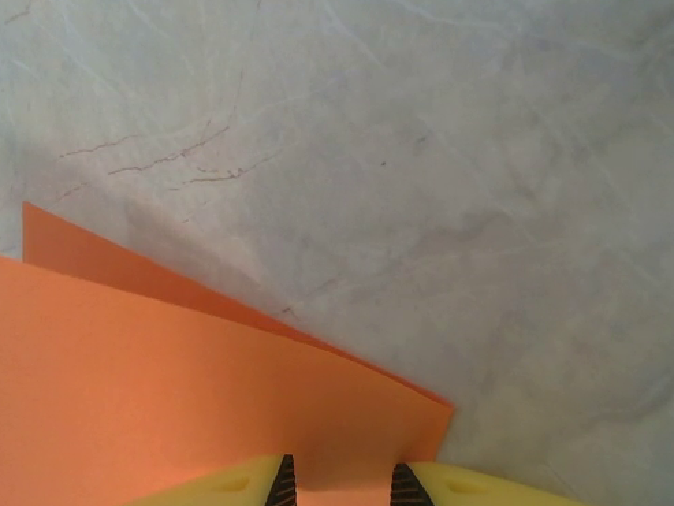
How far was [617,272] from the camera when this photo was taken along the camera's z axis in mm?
65

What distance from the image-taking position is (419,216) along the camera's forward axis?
7.5cm

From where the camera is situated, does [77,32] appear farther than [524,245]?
Yes

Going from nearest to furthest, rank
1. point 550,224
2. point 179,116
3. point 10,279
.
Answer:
1. point 550,224
2. point 179,116
3. point 10,279

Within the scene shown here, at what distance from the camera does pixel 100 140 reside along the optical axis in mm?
98

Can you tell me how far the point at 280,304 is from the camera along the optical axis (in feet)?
0.29

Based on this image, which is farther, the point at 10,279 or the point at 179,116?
the point at 10,279

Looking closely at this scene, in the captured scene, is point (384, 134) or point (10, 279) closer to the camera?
point (384, 134)

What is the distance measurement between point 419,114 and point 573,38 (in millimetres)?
20

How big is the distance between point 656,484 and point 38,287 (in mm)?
118

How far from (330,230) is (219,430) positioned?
46mm

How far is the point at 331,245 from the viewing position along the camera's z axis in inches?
3.25

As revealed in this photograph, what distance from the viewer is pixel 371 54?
0.07 m

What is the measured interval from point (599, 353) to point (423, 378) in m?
0.03

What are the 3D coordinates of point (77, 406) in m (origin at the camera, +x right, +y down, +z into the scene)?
(-0.056, 0.033, 0.115)

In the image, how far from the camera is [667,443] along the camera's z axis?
6.8 centimetres

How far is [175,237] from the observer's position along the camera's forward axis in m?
0.10

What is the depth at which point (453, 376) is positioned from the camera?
7.9cm

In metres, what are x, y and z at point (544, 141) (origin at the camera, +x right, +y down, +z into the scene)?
(0.025, -0.013, 0.065)

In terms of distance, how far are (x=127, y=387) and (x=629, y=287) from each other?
92mm

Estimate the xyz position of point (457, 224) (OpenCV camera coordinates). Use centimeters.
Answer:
(1.6, -0.4, 7.3)

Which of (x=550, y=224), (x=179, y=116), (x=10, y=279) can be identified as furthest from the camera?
(x=10, y=279)

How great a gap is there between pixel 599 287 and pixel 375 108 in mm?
37
